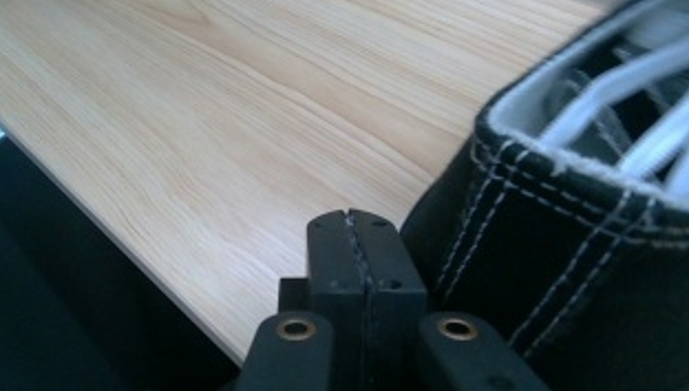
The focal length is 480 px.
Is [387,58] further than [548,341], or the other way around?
[387,58]

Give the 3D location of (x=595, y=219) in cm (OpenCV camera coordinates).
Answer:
(4.1, 0.4, 8.2)

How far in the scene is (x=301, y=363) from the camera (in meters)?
0.064

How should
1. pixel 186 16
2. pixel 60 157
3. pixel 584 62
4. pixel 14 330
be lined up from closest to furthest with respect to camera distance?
pixel 584 62, pixel 60 157, pixel 14 330, pixel 186 16

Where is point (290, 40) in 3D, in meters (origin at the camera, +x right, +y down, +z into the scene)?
(-0.025, -0.070, 0.220)

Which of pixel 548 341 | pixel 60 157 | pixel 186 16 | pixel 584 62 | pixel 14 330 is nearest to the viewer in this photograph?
pixel 548 341

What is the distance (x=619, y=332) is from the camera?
0.088m

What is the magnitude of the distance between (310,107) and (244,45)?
52mm

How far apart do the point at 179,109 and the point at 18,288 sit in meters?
0.120

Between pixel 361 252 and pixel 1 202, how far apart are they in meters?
0.241

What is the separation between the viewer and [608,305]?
0.088 m

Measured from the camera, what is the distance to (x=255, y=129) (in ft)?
0.605

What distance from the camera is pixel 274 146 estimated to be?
0.178m

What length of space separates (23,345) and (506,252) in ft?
0.684

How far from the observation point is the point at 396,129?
0.607 ft

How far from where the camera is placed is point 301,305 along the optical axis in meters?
0.088

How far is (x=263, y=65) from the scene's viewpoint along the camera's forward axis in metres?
0.209

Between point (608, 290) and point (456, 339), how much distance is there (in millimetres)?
35

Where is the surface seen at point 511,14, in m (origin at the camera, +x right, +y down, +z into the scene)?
(0.076, -0.084, 0.233)

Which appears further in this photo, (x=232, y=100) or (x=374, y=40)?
(x=374, y=40)

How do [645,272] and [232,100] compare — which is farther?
[232,100]

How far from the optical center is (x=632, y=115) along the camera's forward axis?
109 millimetres

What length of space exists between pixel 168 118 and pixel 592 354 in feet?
0.543
